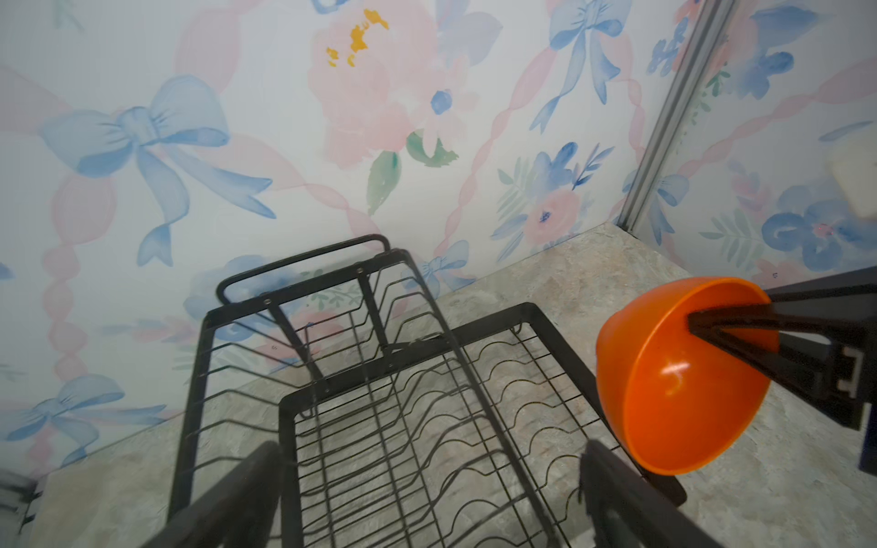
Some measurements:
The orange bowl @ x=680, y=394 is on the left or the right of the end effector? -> Should be right.
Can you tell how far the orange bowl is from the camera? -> Roughly 8.1 inches from the viewpoint.
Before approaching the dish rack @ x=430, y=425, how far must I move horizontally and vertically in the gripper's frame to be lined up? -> The sideways and vertical offset from the gripper's axis to the dish rack @ x=430, y=425 is 0.1 inches right and 11.3 inches down.
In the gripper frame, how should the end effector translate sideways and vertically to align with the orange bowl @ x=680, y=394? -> It's 6.7 inches right and 2.7 inches down in the gripper's frame.
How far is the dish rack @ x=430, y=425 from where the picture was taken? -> 17.6 inches.
